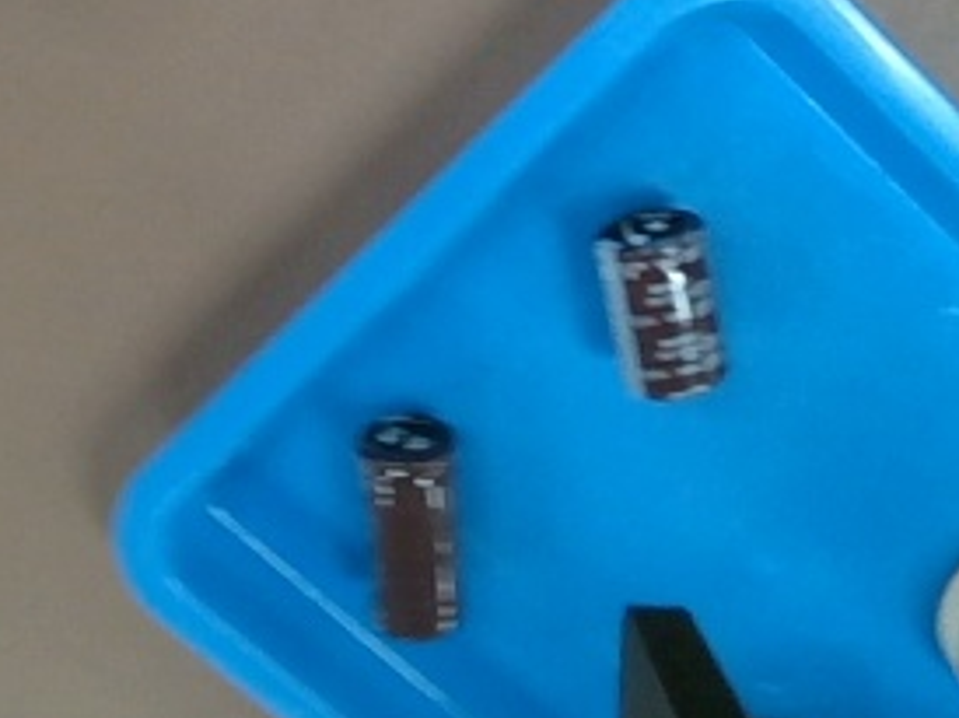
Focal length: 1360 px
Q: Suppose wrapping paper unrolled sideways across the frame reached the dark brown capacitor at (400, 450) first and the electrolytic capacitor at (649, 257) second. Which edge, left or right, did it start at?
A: left
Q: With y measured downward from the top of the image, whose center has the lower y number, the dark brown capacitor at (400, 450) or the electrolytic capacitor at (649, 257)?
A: the electrolytic capacitor
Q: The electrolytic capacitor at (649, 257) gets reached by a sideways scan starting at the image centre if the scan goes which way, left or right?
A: right
